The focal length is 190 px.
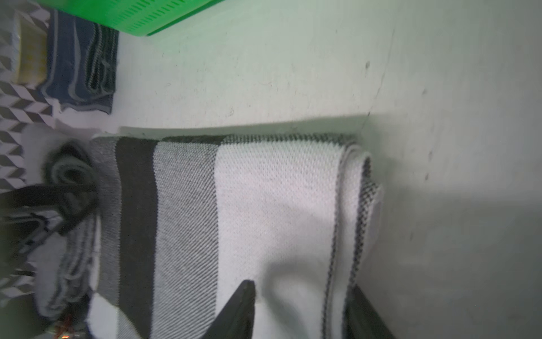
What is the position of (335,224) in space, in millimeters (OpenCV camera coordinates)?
(23, 18, 72)

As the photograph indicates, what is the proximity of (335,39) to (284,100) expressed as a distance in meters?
0.039

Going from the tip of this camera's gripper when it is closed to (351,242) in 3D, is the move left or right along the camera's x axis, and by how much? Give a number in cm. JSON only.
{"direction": "right", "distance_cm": 2.3}

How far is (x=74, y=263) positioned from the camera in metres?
0.243

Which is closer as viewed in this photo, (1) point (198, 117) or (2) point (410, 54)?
(2) point (410, 54)

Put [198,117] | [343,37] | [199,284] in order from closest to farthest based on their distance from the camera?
[343,37]
[199,284]
[198,117]

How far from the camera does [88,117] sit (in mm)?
283

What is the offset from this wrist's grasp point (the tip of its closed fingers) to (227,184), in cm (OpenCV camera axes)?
(-3.1, -4.5, 0.9)

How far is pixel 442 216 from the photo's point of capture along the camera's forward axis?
7.7cm

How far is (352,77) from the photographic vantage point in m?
0.095

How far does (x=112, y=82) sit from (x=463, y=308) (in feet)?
1.176

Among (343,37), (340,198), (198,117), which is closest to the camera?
(340,198)

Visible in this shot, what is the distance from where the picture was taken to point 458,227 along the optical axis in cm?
7.5

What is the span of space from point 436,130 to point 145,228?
205 millimetres

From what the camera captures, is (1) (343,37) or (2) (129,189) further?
(2) (129,189)

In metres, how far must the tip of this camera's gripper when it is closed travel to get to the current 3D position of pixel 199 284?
0.065

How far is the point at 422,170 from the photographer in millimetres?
80

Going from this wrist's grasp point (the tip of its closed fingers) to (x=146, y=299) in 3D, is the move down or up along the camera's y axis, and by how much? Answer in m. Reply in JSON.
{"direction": "down", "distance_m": 0.051}

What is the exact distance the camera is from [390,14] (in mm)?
88

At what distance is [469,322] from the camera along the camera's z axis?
0.073 meters

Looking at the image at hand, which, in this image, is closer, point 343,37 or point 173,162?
point 343,37

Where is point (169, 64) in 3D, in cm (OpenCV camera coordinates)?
(-10.0, -9.6, 17.9)

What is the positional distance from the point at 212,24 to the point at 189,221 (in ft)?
0.466

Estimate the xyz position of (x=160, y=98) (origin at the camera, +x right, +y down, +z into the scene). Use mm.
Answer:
(-113, -68, 186)

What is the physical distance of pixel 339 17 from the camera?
0.327 ft

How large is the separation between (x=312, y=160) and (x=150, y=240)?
15.4 centimetres

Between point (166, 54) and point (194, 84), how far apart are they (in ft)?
0.185
